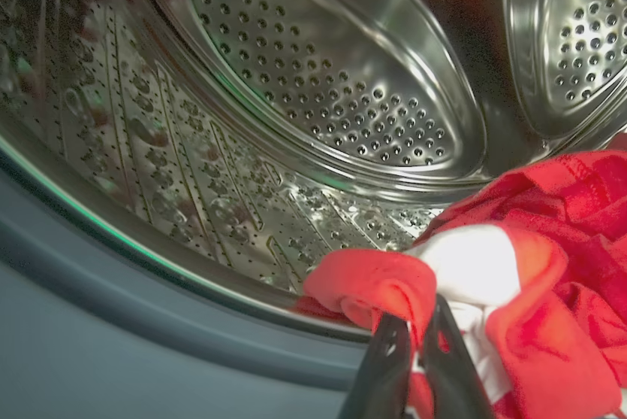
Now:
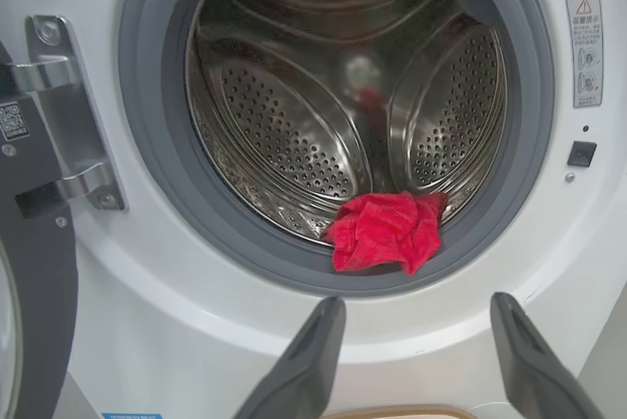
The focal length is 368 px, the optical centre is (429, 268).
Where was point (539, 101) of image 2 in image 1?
out of view
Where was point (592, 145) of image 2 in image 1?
out of view
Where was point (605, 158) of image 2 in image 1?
out of view
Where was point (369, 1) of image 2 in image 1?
out of view
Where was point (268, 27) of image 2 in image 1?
out of view
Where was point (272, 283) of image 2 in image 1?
out of view
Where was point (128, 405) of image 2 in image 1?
out of view
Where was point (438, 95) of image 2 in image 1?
out of view
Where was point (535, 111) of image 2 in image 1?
out of view
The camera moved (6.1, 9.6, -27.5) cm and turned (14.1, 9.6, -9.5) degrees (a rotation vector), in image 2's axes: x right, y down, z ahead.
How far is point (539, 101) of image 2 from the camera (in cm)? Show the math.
Match in image 1: out of view, so can't triangulate
Depth: about 29.8 cm
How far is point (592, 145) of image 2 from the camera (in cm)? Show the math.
Match in image 1: out of view, so can't triangulate
Depth: about 32.6 cm
